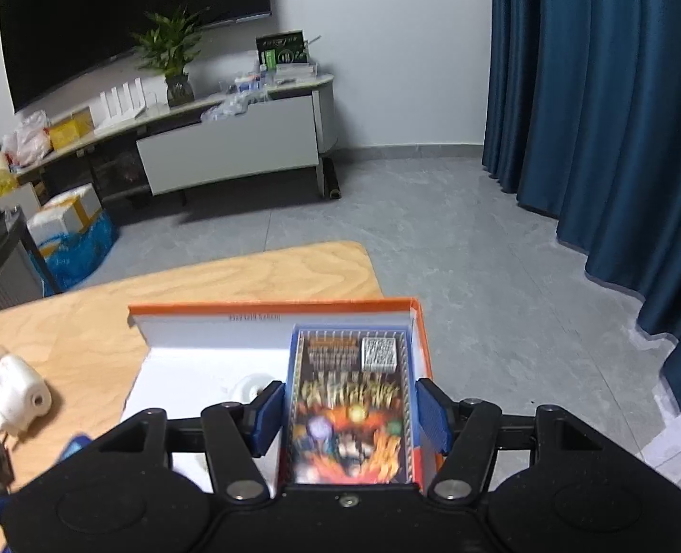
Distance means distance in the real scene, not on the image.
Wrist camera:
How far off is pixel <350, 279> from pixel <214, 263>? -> 15.4 cm
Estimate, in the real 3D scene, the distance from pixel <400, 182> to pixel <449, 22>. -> 77.4 cm
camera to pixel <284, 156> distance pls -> 110.4 cm
